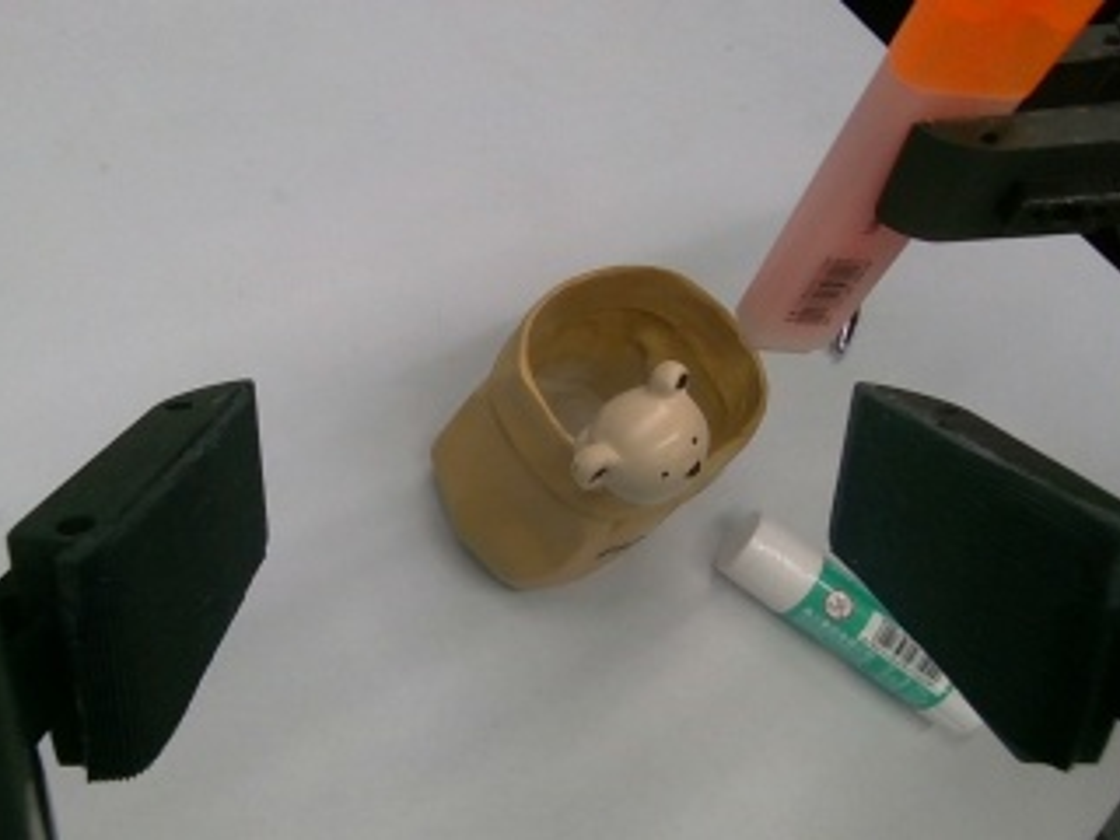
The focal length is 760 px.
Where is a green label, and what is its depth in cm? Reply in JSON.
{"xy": [841, 621], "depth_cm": 25.1}
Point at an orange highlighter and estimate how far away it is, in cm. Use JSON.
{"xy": [978, 47], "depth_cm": 12.8}
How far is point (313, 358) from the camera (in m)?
0.270
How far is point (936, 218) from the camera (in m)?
0.145
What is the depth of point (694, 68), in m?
0.420
